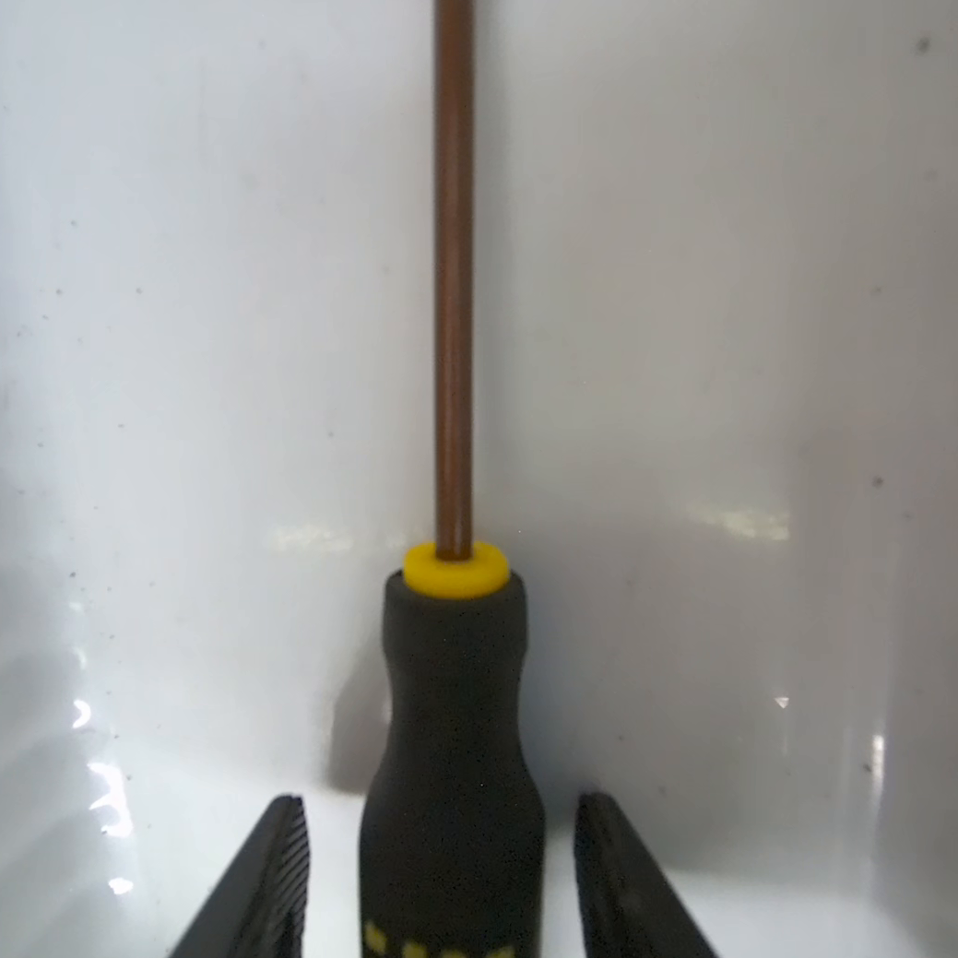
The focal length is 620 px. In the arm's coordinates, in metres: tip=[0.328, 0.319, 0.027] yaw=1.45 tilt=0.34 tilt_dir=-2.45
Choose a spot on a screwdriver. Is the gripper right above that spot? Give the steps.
Screwdriver: at (452, 834)
Spot straight below the gripper: (452, 831)
Offset right in the image ≈ 0.003 m
Offset up in the image ≈ 0.009 m
Image right, in the arm's axes = (cos(yaw), sin(yaw)) = (cos(1.45), sin(1.45)) = (0.121, 0.993)
Image up, in the arm's axes = (-sin(yaw), cos(yaw)) = (-0.993, 0.121)
Move = offset right × image right + offset up × image up = 0.003 × (0.121, 0.993) + 0.009 × (-0.993, 0.121) = (-0.009, 0.004) m
Target = tip + move = (0.328, 0.319) + (-0.009, 0.004) = (0.319, 0.323) m
Distance to move = √((-0.009)² + 0.004²) = 0.010 m
Lined up (within 0.02 m)? 0.010 < 0.02, so yes
